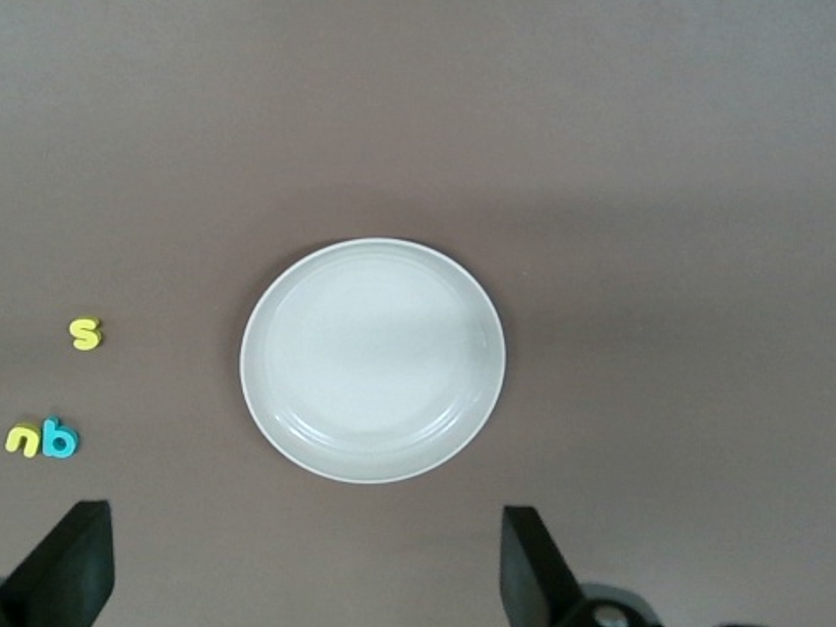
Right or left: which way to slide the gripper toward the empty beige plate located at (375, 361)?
It's right for the empty beige plate located at (375, 361).
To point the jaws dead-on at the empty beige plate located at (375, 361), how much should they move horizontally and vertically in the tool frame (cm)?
To center the empty beige plate located at (375, 361) on the tool axis, the gripper moves 2.9 cm right and 4.4 cm down.
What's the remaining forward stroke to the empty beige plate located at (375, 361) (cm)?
It's 34.6 cm.
